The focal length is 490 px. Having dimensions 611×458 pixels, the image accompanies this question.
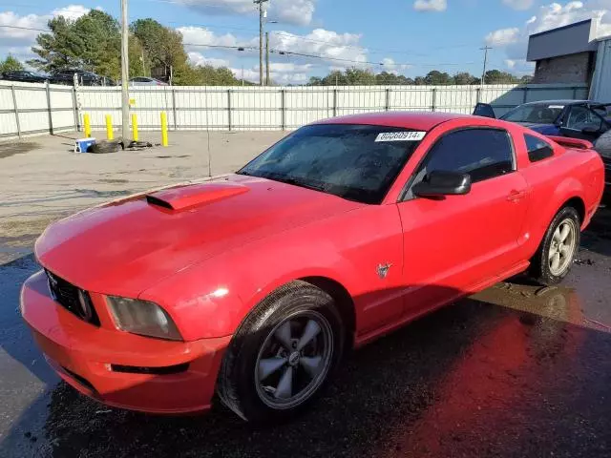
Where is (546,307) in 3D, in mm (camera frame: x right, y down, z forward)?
(1979, 647, 4004)

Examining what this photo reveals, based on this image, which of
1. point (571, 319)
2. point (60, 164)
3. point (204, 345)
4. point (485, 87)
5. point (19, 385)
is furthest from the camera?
point (485, 87)

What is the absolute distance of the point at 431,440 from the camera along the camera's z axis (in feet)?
7.88

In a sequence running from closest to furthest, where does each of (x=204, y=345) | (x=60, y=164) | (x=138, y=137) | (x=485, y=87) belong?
(x=204, y=345)
(x=60, y=164)
(x=138, y=137)
(x=485, y=87)

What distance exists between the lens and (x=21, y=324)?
3643 millimetres

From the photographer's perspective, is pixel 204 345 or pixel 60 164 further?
pixel 60 164

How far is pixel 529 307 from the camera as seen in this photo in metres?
4.00

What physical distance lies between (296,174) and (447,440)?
186 centimetres

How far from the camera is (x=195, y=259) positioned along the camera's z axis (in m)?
2.23

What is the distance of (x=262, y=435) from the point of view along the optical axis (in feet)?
7.97

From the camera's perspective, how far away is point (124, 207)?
299 cm

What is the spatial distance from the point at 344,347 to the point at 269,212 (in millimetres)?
873

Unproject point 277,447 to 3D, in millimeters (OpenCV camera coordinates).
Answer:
(-135, 1051, 2340)

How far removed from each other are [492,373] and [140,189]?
774cm

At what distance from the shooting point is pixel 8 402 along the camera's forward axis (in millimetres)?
2732

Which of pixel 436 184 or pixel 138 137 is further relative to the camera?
pixel 138 137

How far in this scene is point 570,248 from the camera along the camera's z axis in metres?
4.51

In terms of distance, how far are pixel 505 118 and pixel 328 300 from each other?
8961mm

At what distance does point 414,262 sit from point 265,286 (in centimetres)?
110

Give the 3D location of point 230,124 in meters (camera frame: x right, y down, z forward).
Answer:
(-4.39, -6.13, 28.59)

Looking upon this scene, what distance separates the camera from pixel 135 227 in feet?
8.52

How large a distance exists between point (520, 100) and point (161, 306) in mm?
29707
